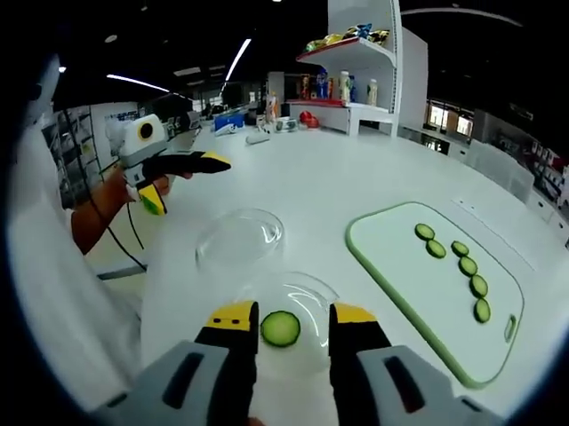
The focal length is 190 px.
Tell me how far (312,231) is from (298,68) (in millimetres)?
6789

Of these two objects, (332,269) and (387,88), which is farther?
(387,88)

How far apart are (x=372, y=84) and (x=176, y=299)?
3.998 ft

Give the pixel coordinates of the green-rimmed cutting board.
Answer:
(400, 266)

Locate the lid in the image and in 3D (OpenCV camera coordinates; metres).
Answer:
(240, 235), at (-0.072, 0.028, 0.235)

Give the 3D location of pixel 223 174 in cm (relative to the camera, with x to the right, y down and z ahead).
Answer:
(-17.2, -9.4, 41.6)

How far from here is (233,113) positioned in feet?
3.729

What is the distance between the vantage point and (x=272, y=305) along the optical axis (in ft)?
0.507

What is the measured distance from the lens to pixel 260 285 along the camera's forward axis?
173 mm

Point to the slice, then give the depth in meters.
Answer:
(281, 328), 0.131 meters

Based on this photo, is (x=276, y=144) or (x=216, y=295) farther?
(x=276, y=144)

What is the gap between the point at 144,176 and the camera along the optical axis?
0.617 feet

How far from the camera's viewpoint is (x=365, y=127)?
1.194 m

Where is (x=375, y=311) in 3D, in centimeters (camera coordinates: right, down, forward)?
(7.3, 9.0, 14.5)

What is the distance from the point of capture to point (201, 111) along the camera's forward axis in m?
5.112

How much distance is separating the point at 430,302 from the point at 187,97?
282.30 inches

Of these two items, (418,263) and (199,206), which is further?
(199,206)

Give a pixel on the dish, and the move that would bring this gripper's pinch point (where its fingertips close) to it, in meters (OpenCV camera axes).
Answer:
(307, 293), offset (-0.001, 0.020, 0.039)

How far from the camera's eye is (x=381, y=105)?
0.899m

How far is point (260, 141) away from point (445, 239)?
0.673 metres

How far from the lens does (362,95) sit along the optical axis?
0.970 metres
